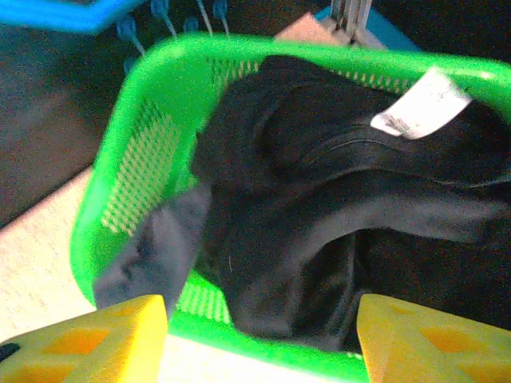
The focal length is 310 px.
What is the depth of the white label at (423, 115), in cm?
24.5
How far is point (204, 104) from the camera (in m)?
0.352
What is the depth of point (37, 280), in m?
0.364
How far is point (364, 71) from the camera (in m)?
0.276
